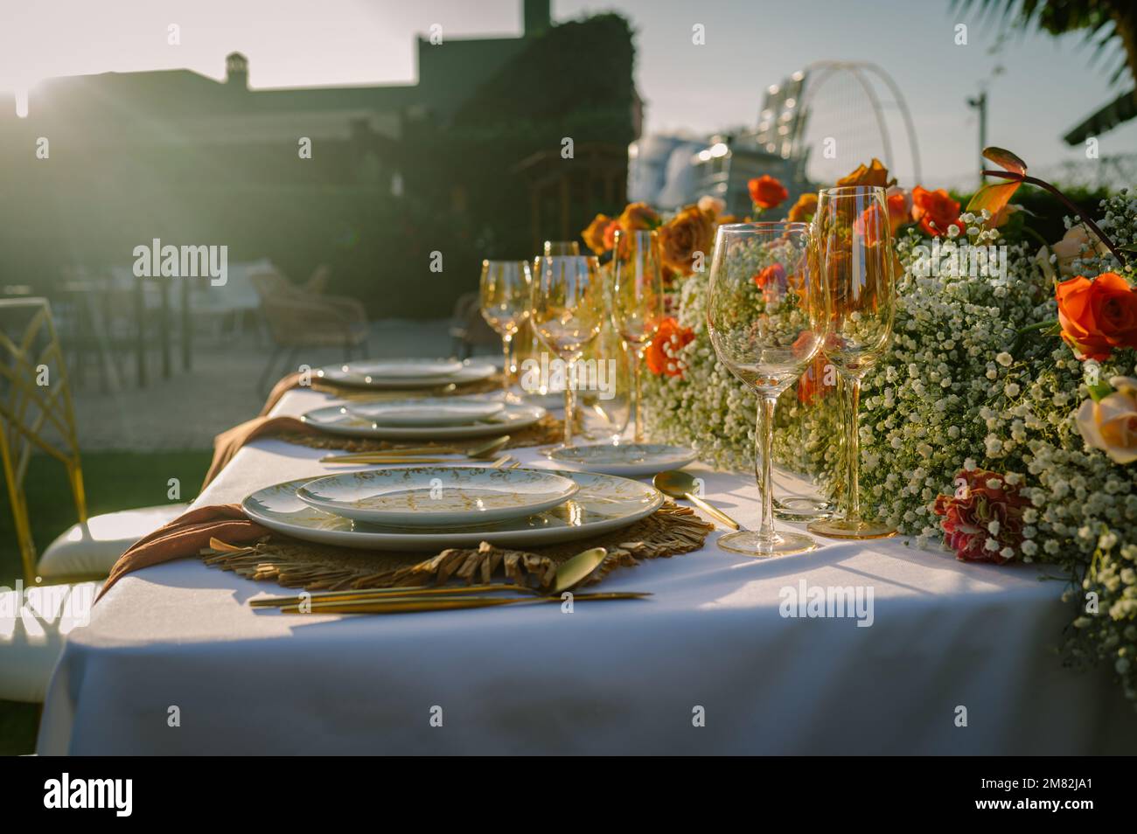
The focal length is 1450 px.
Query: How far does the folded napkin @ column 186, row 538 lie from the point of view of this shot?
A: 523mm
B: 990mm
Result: B
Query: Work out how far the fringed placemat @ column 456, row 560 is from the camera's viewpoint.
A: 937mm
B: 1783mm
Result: A
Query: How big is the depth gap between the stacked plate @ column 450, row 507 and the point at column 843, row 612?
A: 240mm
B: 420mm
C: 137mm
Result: C
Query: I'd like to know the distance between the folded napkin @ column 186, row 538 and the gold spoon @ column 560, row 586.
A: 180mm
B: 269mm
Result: B
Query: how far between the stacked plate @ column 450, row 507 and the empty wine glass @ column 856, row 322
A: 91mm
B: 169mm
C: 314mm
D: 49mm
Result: C
